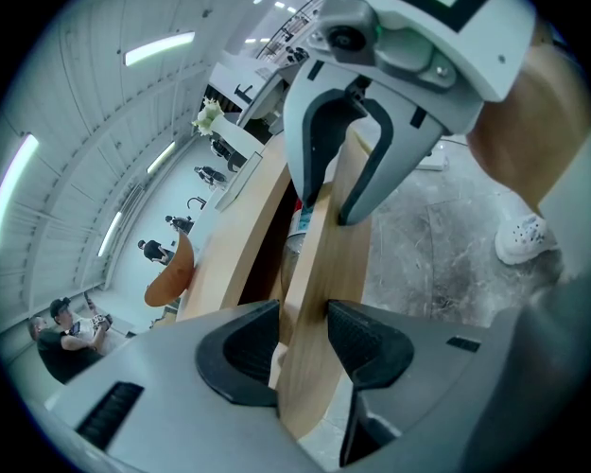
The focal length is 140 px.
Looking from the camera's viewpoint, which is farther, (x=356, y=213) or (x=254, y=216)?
(x=254, y=216)

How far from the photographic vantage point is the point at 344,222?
0.113 m

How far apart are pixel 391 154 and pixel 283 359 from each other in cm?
14.4

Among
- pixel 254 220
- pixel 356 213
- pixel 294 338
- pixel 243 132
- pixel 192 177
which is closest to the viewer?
pixel 294 338

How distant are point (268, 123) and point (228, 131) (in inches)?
50.42

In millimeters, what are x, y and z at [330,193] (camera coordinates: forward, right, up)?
(118, 30, 37)

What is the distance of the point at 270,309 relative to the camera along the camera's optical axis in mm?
85

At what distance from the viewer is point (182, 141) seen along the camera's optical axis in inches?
136.71

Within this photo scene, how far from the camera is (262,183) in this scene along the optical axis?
0.696ft

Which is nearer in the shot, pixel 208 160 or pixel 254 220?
pixel 254 220

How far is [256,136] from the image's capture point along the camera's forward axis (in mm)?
1339

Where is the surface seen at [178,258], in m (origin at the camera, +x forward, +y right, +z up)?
(0.291, -0.284, -0.055)

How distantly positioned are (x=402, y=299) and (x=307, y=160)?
1.481 ft

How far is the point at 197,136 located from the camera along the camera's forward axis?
379.2 cm

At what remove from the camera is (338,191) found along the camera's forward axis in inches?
4.89

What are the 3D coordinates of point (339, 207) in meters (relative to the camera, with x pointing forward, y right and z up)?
(0.124, 0.040, 0.026)

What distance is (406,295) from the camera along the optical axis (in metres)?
0.333

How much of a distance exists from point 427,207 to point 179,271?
2.518 feet

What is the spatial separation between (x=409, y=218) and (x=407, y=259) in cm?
15.0

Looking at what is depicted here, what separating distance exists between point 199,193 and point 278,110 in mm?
4285

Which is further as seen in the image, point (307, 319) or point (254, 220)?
point (254, 220)

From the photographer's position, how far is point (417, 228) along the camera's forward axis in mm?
383

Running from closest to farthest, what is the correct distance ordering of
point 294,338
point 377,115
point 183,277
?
point 377,115, point 294,338, point 183,277
